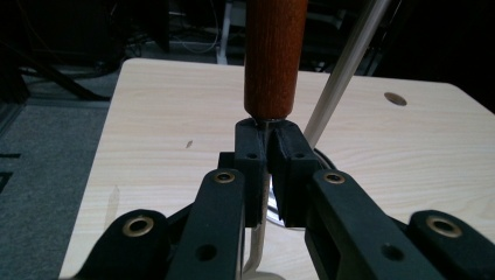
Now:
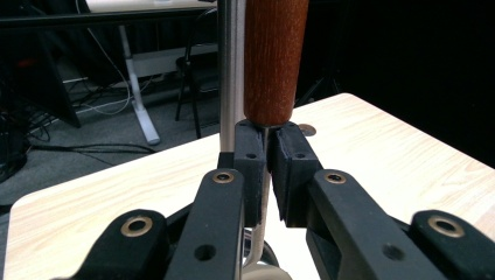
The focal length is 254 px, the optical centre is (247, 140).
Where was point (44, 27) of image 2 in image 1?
out of view
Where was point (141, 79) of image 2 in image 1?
[232, 29]
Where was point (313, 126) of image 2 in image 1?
[404, 98]
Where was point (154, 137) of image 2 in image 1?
hidden
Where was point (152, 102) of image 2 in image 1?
[233, 53]
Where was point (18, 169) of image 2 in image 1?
[111, 71]
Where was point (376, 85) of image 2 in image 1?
hidden
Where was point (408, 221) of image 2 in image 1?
[487, 212]
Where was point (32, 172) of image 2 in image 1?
hidden
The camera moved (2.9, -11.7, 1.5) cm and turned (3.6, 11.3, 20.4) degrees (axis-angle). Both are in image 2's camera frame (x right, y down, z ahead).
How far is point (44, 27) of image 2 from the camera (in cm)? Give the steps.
In image 1: out of view, so can't triangulate
Depth ~ 79.5 cm
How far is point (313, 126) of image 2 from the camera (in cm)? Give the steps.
In image 1: (404, 98)
Lens distortion: small
Without the rotation = (404, 98) rotated by (-3.6, -11.3, -20.4) degrees = (322, 78)
Parallax in y = 78 - 126 = -48 px
Pixels from centre = 78 - 140 = -62 px
Depth = (focal length * move down - pixels from centre * move ahead) / parallax = (254 * (-11.7) - (-62) * 1.5) / (-48) = (-2971.8 - (-93)) / (-48) = -2878.8 / (-48) = 60.0 cm
